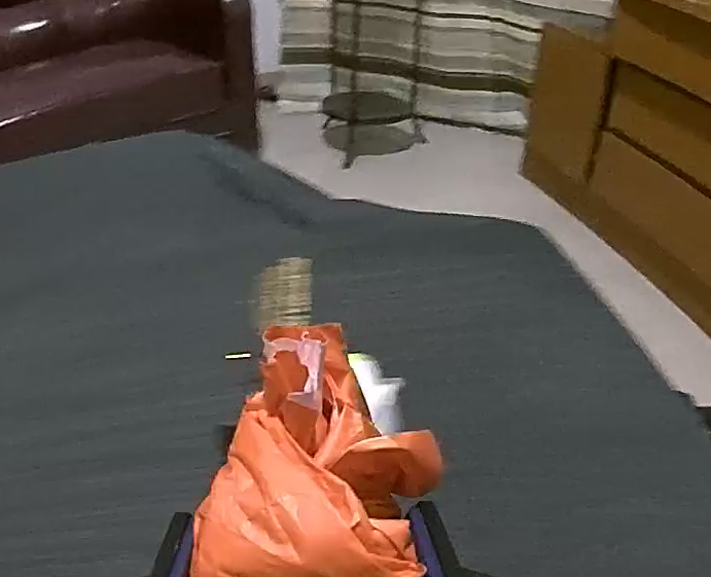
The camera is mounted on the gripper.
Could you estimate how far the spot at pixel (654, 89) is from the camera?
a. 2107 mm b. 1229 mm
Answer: b.
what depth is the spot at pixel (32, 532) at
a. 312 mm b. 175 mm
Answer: b.
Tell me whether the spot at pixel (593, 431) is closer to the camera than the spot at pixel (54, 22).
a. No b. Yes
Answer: b.
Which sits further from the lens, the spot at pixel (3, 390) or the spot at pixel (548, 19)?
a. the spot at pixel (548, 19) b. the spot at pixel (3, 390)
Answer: a.
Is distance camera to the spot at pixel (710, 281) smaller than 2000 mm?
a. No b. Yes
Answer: b.
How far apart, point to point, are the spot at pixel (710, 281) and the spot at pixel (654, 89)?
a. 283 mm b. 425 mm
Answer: b.
